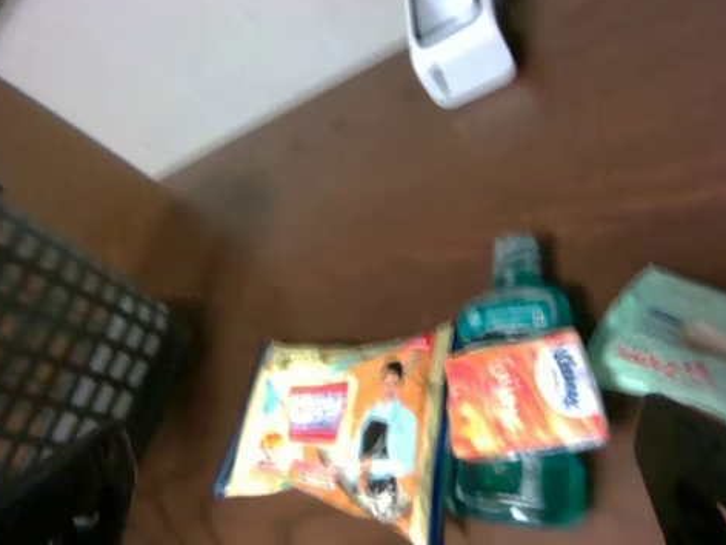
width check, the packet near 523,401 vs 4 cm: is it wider yes
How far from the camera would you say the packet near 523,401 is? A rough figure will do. 24 cm
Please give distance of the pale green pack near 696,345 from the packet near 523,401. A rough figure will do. 8 cm
